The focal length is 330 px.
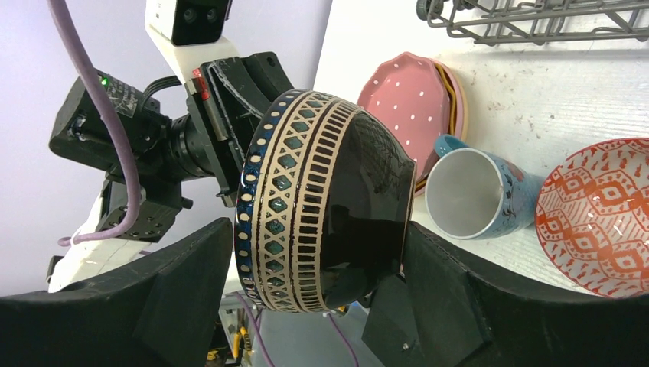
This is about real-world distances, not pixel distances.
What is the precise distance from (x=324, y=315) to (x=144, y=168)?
47.6cm

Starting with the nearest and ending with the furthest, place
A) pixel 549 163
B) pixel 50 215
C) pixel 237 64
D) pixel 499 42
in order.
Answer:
pixel 237 64
pixel 549 163
pixel 499 42
pixel 50 215

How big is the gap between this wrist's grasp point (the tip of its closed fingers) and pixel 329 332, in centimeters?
54.6

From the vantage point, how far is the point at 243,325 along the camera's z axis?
40.58 inches

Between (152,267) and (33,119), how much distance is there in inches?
27.74

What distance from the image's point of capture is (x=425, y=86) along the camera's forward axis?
413mm

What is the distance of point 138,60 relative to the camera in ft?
2.02

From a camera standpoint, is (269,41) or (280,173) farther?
(269,41)

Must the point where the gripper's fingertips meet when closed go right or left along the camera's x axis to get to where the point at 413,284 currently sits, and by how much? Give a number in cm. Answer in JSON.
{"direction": "right", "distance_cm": 3.9}

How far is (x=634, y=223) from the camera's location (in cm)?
26.8

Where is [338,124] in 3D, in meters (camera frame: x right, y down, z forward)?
(0.007, -0.024, 0.134)

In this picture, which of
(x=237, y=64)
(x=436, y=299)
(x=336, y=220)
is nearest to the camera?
(x=436, y=299)

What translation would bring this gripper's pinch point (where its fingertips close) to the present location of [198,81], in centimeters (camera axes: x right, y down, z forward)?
(-7.7, -8.4, 6.5)

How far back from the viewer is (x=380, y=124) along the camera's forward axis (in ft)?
0.50

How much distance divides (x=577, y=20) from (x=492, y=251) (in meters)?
0.25

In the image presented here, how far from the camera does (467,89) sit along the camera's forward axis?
1.388 ft

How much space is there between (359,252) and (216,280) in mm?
56

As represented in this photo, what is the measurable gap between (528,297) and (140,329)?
0.08m

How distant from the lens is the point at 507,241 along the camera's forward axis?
363mm

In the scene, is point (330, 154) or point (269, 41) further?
point (269, 41)

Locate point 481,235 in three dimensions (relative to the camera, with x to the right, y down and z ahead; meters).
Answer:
(0.136, 0.044, 0.281)

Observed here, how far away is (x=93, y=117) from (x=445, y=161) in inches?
11.56

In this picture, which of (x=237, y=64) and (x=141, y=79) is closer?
(x=237, y=64)

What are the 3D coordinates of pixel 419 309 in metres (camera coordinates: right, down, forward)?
(0.036, 0.046, 0.122)

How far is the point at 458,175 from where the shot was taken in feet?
1.09

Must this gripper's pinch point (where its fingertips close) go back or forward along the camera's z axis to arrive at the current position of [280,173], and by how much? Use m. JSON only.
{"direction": "back", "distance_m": 0.027}

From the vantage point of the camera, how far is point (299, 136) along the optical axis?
0.13 metres
